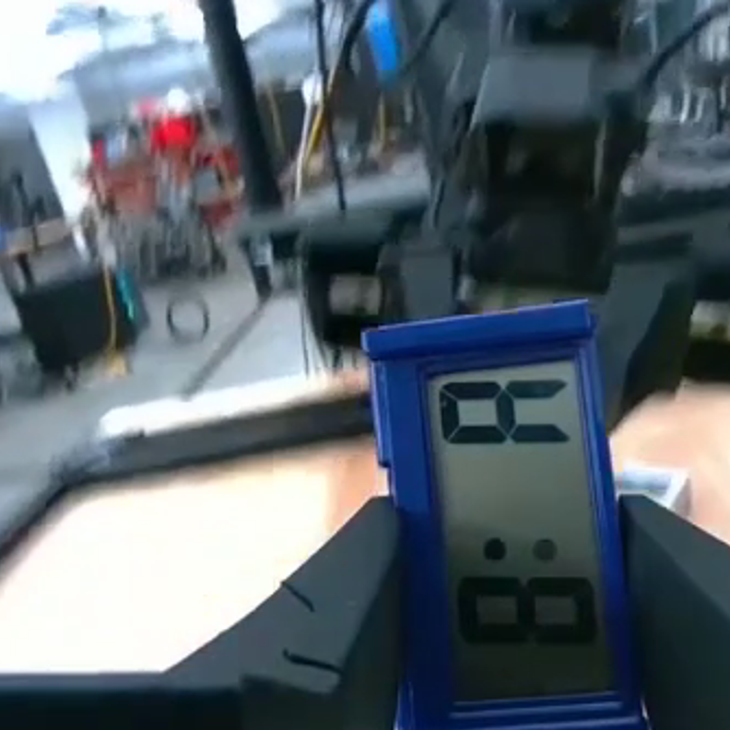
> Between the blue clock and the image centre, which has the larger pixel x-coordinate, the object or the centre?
the object
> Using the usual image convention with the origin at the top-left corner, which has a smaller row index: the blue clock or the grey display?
the grey display
